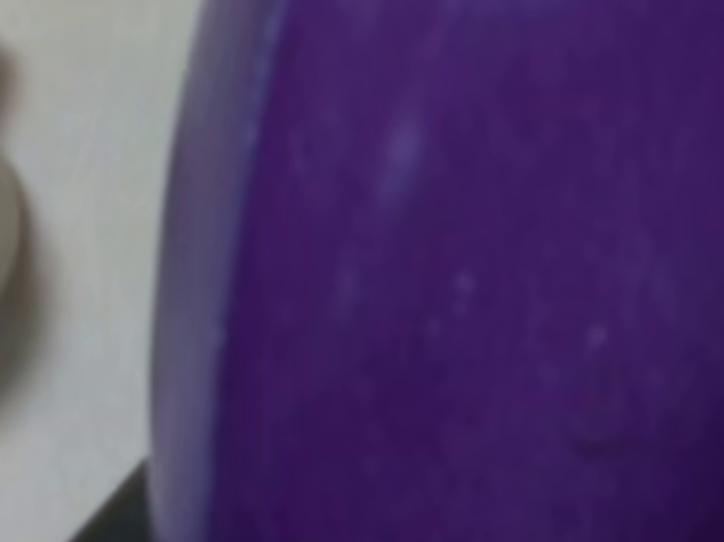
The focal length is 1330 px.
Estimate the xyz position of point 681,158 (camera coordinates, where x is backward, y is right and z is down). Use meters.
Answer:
(-0.068, 0.016, -0.006)

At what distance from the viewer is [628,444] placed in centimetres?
7.0

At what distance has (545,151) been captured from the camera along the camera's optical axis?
0.221 feet

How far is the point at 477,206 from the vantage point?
0.068m

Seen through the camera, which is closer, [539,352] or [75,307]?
[539,352]

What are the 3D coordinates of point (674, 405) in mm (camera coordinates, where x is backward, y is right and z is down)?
(-70, 16, 7)

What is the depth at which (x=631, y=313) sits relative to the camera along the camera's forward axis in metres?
0.068

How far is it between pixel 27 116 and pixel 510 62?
0.680ft

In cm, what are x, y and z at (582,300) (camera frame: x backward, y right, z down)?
(-6.8, 1.1, 0.2)

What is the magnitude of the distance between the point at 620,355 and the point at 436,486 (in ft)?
0.039

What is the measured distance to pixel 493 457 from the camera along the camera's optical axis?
0.070m

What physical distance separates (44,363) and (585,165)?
20.1cm

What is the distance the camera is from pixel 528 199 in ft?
0.222

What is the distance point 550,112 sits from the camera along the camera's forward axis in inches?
2.64

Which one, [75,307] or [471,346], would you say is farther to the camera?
[75,307]

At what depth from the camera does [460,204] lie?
0.068 metres

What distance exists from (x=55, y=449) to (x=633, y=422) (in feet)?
0.644

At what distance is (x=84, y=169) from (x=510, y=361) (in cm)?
20.1

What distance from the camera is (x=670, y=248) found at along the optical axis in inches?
2.68
